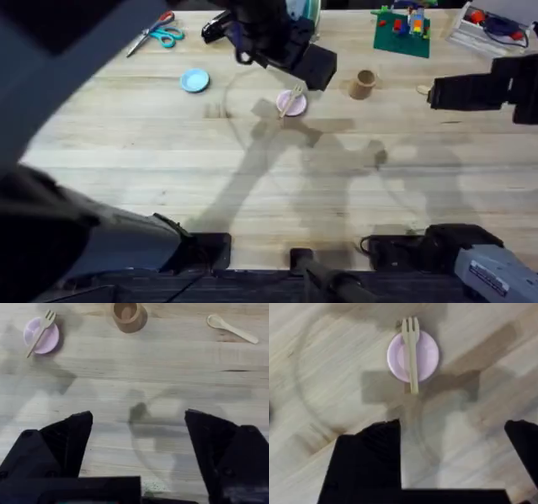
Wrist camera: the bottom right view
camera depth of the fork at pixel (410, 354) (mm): 343
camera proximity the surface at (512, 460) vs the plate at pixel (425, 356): plate at pixel (425, 356)
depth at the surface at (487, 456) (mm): 417
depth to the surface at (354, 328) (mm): 341
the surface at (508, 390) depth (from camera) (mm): 391
